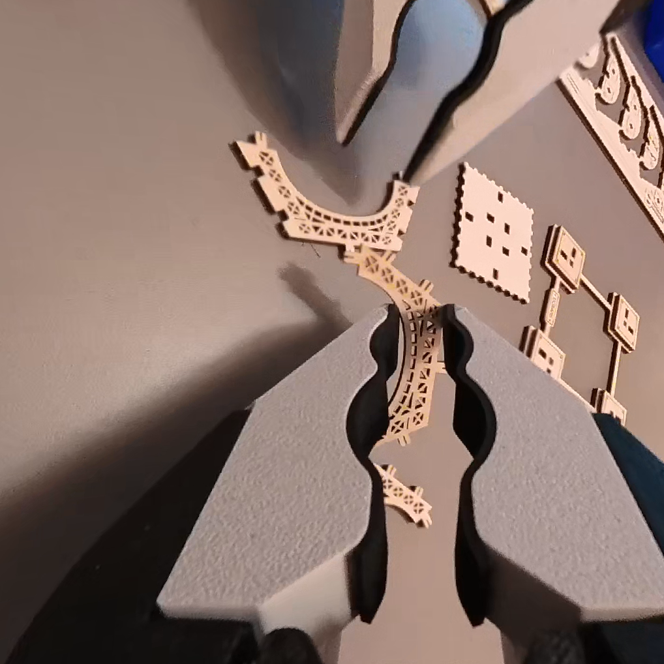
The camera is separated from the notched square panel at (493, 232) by 21 cm.
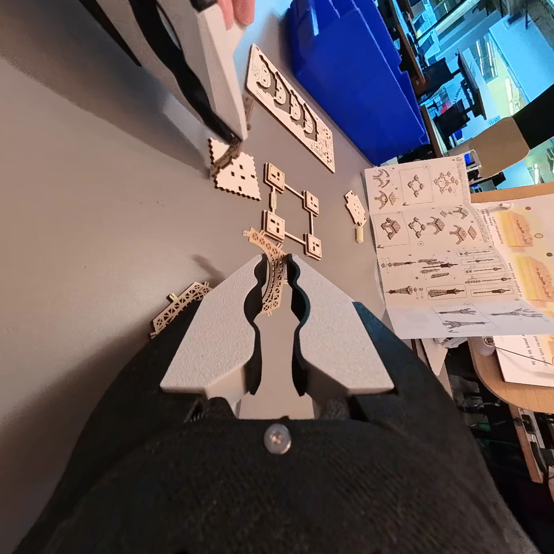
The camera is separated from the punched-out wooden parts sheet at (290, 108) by 31 cm.
